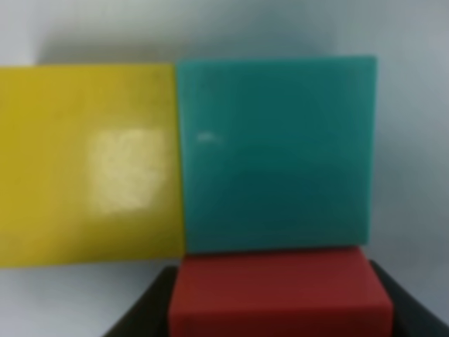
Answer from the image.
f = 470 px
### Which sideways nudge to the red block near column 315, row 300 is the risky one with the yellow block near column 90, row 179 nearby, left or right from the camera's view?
Left.

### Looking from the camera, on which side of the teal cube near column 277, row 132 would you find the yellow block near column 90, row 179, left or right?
Left.

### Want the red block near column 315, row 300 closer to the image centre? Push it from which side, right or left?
Right.

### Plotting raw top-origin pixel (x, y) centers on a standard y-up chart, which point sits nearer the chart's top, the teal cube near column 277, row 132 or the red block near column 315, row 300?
The red block.

